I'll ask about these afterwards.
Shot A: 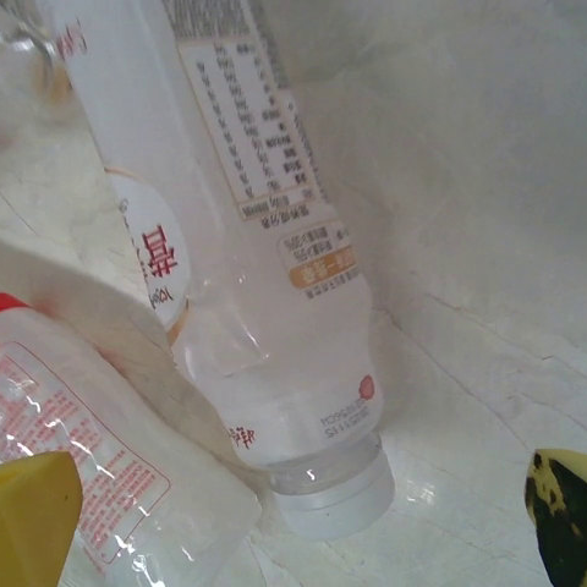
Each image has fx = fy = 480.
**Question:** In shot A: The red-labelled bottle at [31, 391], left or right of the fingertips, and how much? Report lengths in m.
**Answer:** left by 0.095 meters

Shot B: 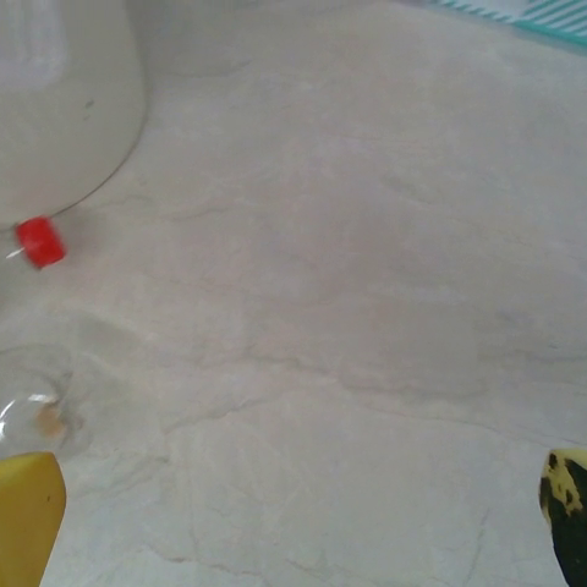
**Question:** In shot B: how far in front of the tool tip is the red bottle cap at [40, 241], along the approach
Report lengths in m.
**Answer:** 0.208 meters

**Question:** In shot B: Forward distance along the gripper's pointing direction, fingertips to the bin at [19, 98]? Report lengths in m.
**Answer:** 0.202 meters

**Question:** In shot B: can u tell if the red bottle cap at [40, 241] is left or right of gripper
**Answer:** left

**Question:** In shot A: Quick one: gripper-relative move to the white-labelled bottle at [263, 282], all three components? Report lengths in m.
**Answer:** left by 0.010 meters, up by 0.019 meters and forward by 0.049 meters

